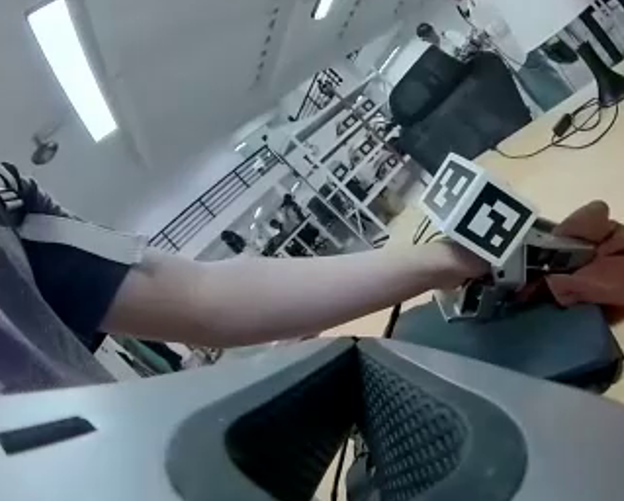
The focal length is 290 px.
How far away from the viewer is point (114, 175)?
10.153ft

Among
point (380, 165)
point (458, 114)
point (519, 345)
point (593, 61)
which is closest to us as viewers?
point (519, 345)

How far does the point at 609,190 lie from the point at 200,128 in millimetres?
4293

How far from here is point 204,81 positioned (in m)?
2.99

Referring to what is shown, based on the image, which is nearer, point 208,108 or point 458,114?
point 458,114

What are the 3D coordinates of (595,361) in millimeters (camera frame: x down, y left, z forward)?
(103, -225, 174)

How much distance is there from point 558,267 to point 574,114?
0.54 metres

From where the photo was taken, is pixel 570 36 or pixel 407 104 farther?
pixel 407 104

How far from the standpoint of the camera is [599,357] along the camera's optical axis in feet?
0.56

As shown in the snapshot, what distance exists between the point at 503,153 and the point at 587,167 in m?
0.39

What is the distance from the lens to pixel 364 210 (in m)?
3.65

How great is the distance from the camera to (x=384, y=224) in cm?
374.1

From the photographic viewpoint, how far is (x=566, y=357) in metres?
0.20

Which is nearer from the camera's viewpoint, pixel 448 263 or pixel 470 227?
pixel 470 227

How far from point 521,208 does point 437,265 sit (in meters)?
0.10

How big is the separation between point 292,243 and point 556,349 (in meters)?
3.79

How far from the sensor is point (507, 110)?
2.466 feet

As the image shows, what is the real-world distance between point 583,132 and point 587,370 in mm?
521

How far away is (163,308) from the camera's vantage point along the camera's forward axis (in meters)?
0.30

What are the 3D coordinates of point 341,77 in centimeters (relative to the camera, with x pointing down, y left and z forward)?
(-270.6, -39.7, 411.6)

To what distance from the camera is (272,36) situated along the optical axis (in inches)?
123.22

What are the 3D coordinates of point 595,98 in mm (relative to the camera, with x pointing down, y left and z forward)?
(-319, -623, 414)

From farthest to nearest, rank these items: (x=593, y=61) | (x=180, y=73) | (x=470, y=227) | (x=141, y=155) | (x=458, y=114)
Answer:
(x=141, y=155), (x=180, y=73), (x=458, y=114), (x=593, y=61), (x=470, y=227)
